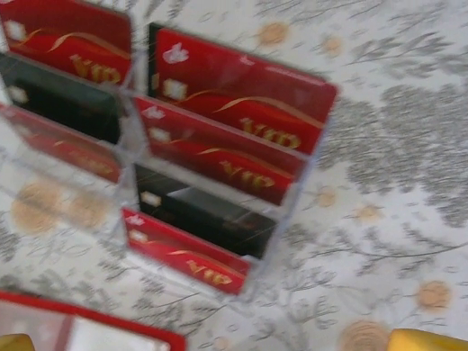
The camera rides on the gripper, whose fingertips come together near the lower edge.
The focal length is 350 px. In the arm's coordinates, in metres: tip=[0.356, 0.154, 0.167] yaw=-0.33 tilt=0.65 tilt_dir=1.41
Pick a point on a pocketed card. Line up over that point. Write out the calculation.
Pocketed card: at (281, 103)
Spot straight below the gripper: (238, 312)
Error right in the image ≈ 0.028 m
Error up in the image ≈ 0.097 m
Image right, in the arm's axes = (cos(yaw), sin(yaw)) = (cos(-0.33), sin(-0.33)) = (0.946, -0.324)
Image up, in the arm's axes = (-sin(yaw), cos(yaw)) = (0.324, 0.946)
Move = error right * image right + error up * image up = 0.028 * (0.946, -0.324) + 0.097 * (0.324, 0.946) = (0.058, 0.083) m
Goal = tip + move = (0.356, 0.154) + (0.058, 0.083) = (0.414, 0.237) m
Length of the move = sqrt(0.058^2 + 0.083^2) = 0.101 m
Lined up before the move (within 0.02 m)? 0.101 >= 0.02, so no
